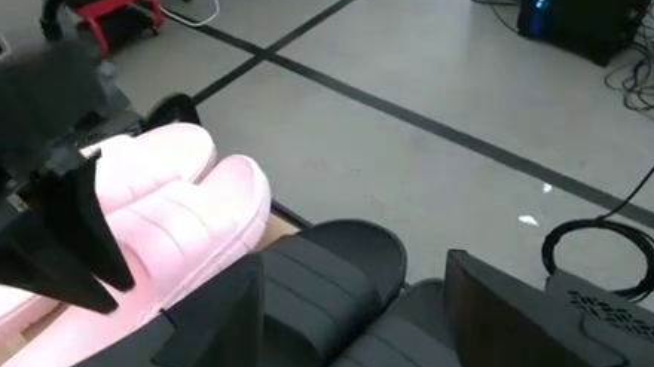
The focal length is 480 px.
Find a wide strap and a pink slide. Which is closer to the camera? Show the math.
Wide strap: pixel (321, 296), depth ≈ 29.9 cm
Pink slide: pixel (189, 229), depth ≈ 33.7 cm
Depths: 29.9 < 33.7
Answer: wide strap
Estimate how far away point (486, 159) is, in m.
1.807
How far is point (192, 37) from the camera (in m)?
2.596
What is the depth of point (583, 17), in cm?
210.0
